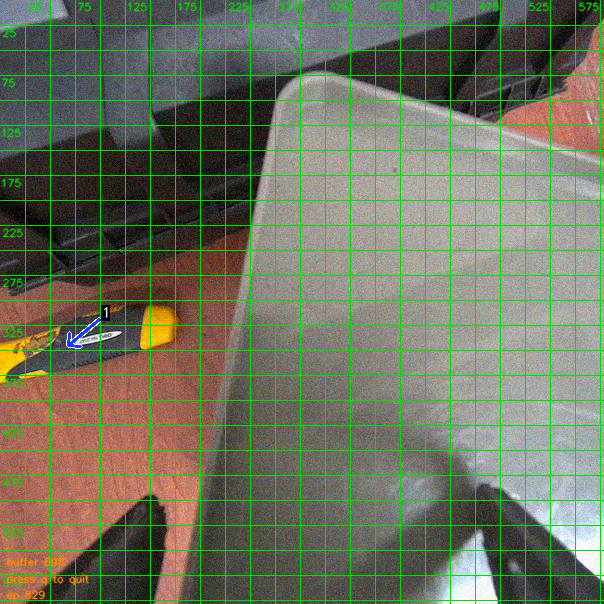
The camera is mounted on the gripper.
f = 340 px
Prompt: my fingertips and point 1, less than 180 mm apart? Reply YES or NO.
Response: NO.

